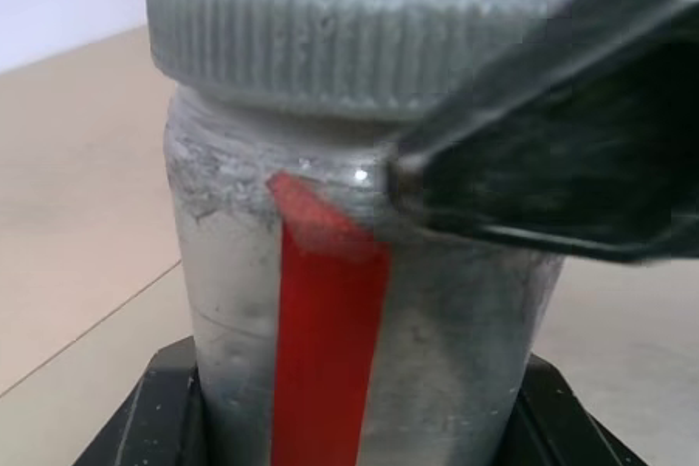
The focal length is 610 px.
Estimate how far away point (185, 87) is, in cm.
6.0
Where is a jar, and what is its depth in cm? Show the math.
Position in the image: (352, 407)
Endpoints: (192, 314), (541, 314)
Size in pixels = 541 − 192 = 349 px
Actual size ≈ 3.7 cm
Distance from the camera = focal length × actual size ÷ size in pixels = 610 × 3.7 ÷ 349 = 6.5 cm
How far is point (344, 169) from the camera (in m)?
0.05
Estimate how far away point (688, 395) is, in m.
0.24
